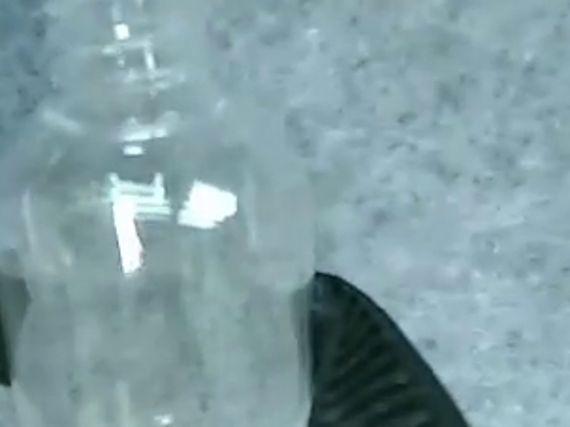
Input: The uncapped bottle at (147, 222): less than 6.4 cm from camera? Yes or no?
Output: no
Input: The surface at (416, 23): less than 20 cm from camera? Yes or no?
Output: yes
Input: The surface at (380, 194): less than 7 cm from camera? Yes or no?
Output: no
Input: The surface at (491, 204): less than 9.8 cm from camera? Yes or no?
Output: no
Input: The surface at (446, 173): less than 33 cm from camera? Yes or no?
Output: yes
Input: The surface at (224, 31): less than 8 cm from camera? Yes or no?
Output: no
